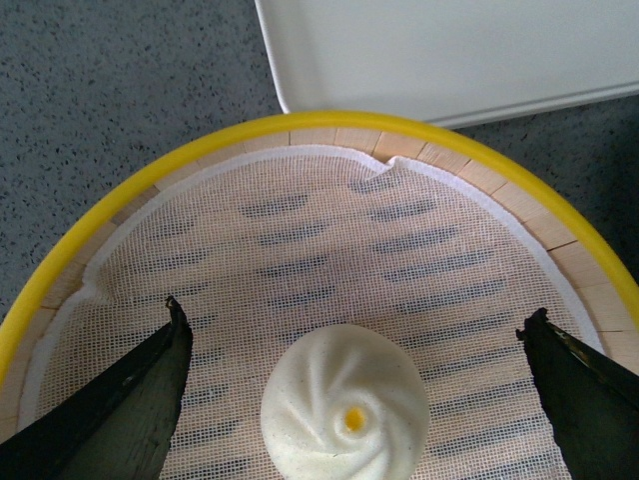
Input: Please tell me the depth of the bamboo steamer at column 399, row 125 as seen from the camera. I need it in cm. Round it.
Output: About 14 cm
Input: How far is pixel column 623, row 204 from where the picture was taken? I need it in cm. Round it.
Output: About 20 cm
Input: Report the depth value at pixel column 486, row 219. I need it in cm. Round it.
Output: About 16 cm
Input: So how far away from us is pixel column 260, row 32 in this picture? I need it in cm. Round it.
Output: About 22 cm
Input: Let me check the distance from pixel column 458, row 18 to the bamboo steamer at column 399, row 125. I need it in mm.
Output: About 141 mm
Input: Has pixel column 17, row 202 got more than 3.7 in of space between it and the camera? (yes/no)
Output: Yes
